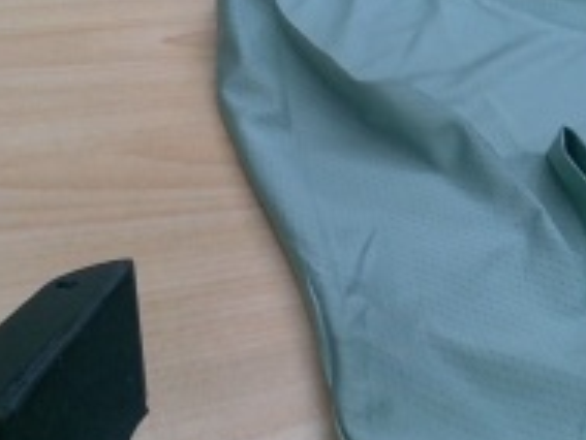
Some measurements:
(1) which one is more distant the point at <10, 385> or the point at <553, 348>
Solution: The point at <553, 348>.
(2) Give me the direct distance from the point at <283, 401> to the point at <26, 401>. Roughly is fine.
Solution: 0.12 m.
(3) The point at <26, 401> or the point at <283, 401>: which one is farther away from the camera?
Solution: The point at <283, 401>.
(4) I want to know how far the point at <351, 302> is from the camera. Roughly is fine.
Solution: 0.19 m.
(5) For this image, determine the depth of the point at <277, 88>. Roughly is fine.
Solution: 0.25 m.
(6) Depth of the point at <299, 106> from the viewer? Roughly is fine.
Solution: 0.25 m.
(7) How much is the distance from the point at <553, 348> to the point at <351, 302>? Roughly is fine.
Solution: 0.06 m.
